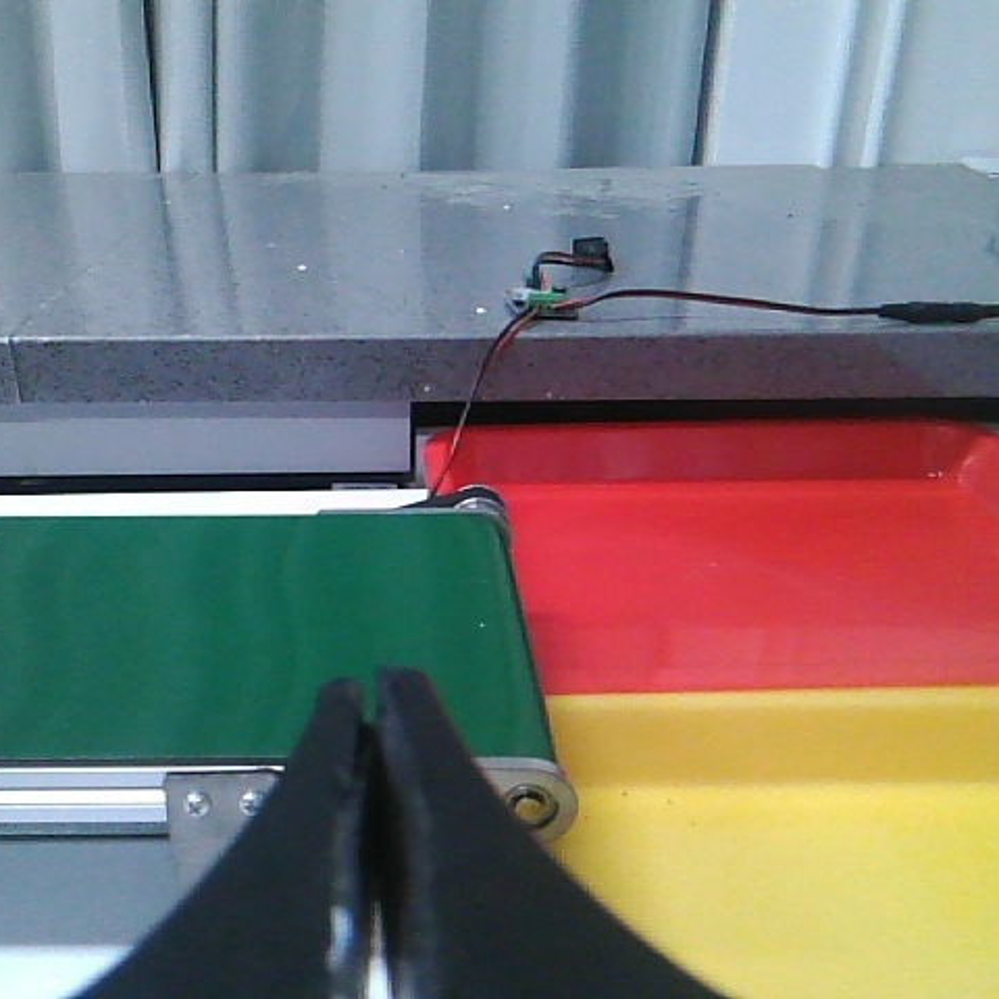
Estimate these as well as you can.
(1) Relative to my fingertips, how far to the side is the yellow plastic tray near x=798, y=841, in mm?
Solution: 141 millimetres to the right to line up with the yellow plastic tray near x=798, y=841.
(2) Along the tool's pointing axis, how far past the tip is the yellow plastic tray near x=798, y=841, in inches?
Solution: The yellow plastic tray near x=798, y=841: 7.2 inches.
